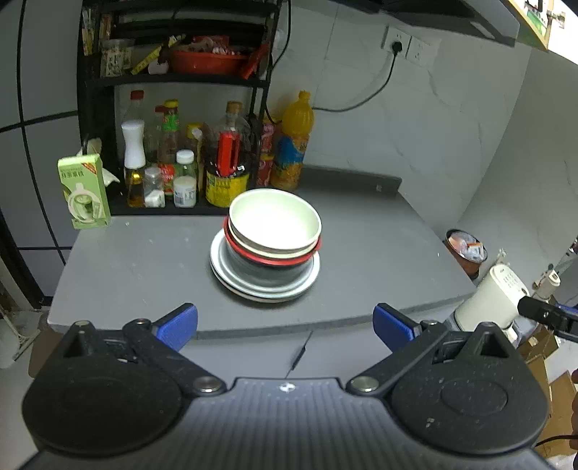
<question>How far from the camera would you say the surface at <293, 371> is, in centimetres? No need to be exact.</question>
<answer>approximately 62 centimetres</answer>
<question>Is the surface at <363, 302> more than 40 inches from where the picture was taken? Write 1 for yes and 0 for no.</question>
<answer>0</answer>
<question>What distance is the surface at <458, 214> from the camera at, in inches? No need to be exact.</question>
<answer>approximately 46 inches</answer>
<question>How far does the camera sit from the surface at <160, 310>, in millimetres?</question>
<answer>approximately 402 millimetres</answer>
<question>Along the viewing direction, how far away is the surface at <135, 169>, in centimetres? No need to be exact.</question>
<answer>approximately 51 centimetres</answer>
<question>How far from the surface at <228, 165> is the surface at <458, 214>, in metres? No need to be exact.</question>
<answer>approximately 1.19 metres</answer>
